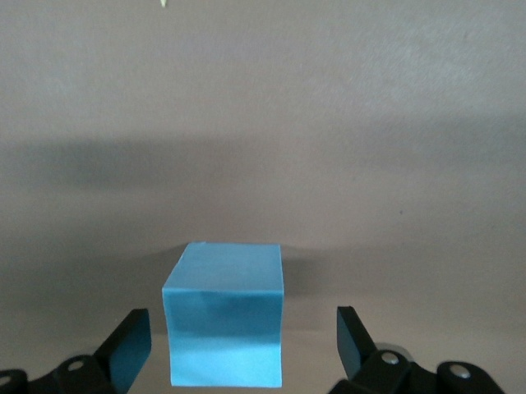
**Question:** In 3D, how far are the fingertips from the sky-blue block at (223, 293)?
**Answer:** ~2.2cm

